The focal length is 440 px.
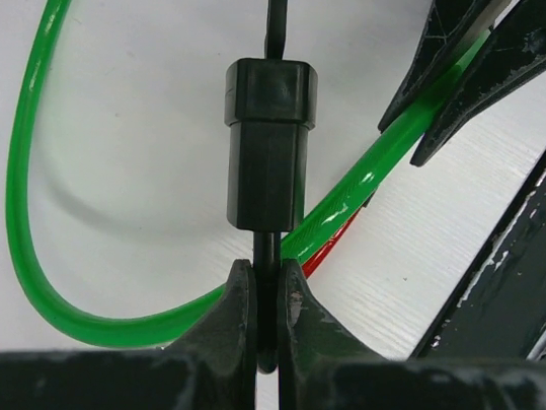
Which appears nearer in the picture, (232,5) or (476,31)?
(476,31)

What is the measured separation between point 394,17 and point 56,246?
0.945 ft

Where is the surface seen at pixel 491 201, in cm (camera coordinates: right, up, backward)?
(15.2, 0.2, -30.2)

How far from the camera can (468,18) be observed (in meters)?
0.143

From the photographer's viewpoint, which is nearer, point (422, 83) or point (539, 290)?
point (422, 83)

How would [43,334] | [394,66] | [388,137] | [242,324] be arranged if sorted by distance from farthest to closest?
[43,334]
[394,66]
[388,137]
[242,324]

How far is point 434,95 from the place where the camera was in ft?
0.552

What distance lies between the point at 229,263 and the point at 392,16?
0.204 m

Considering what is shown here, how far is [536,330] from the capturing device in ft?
0.992

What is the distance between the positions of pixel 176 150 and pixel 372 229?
14.8 cm

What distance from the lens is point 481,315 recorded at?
305 mm

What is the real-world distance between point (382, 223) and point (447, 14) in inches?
7.03

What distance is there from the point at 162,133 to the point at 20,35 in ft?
0.403

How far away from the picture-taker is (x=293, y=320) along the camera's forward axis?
9.1 cm

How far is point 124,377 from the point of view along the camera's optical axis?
0.033 metres

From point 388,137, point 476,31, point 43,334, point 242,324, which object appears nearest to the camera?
point 242,324

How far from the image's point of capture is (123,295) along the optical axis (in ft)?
1.045

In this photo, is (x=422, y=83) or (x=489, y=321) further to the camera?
(x=489, y=321)

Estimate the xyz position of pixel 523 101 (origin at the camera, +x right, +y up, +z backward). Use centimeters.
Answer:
(17.1, 7.0, -29.6)

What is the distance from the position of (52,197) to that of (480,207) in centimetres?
30.5

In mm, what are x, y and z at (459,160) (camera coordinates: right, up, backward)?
(129, 30, -301)

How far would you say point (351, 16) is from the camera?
0.298 metres

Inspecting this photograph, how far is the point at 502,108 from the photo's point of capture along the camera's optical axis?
0.297 meters
